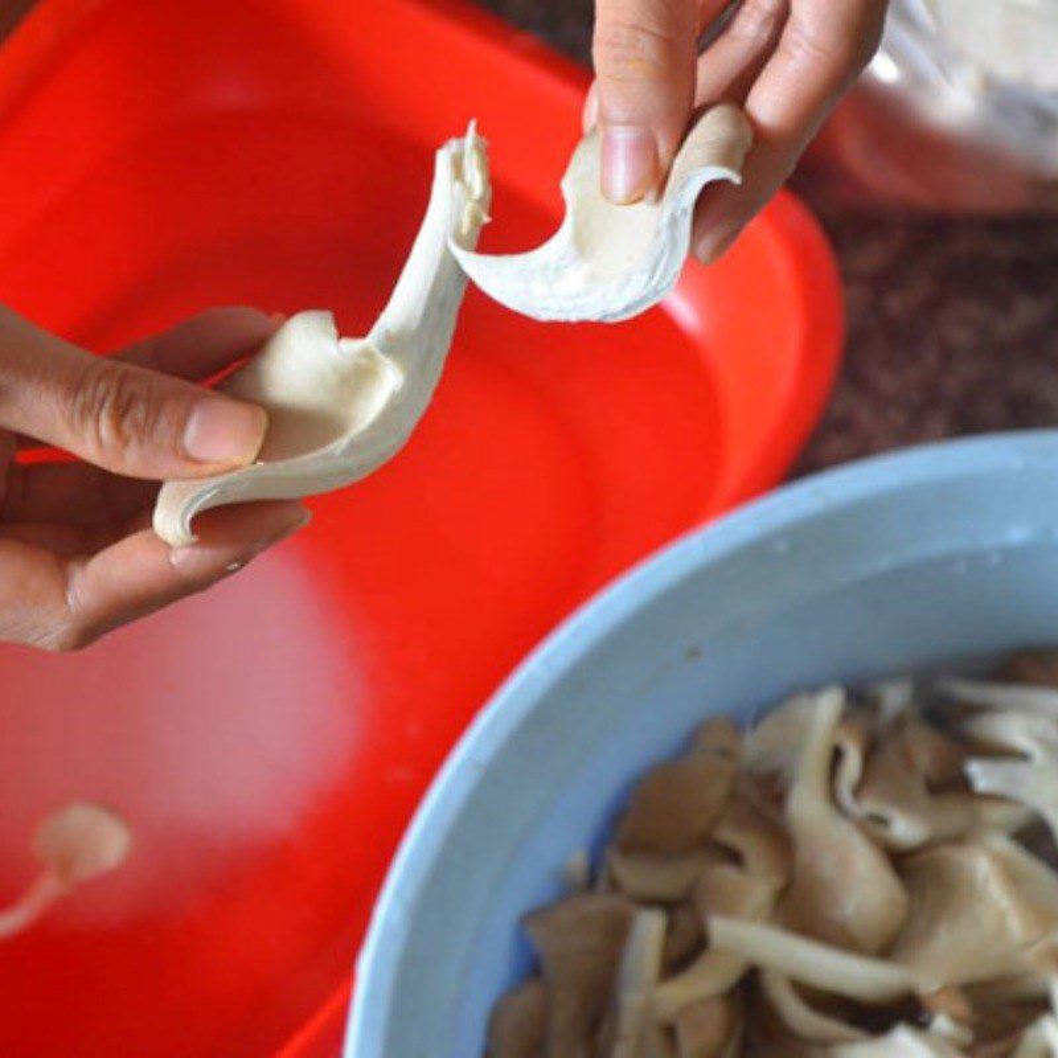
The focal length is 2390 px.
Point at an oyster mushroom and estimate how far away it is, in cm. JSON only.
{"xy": [352, 376], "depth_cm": 42.8}
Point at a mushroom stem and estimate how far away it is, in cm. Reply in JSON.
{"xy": [812, 960], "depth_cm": 51.6}
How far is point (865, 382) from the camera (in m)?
0.67
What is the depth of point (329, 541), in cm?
62.4
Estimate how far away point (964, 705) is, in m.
0.56
